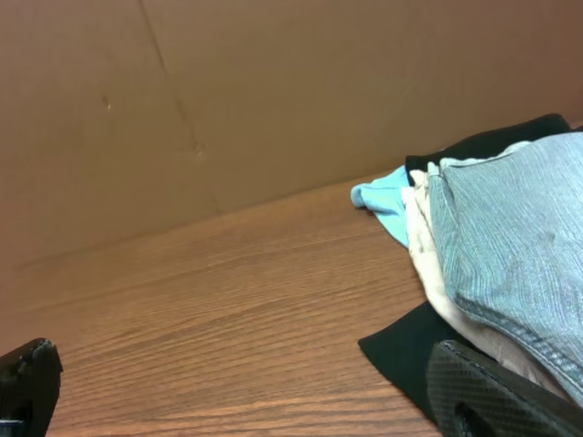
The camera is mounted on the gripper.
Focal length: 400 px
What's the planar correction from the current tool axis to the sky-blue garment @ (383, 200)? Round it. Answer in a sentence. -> It's 7 inches to the right and 4 inches down.
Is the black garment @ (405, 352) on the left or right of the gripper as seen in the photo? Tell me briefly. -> Right, that's it.
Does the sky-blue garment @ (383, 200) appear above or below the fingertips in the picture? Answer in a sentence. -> In the picture, the sky-blue garment @ (383, 200) is above the fingertips.
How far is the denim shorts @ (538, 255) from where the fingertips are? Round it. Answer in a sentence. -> I estimate 10 inches.
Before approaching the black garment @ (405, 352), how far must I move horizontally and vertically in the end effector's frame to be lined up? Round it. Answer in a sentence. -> The sideways and vertical offset from the gripper's axis to the black garment @ (405, 352) is 5 inches to the right and 6 inches down.
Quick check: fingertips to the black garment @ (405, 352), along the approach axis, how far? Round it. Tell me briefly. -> Looks like 6 inches.
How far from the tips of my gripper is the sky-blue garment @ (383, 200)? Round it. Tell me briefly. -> 17 inches from the fingertips.
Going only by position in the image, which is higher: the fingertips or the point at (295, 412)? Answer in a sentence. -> In the image, the fingertips appear higher than the point at (295, 412).
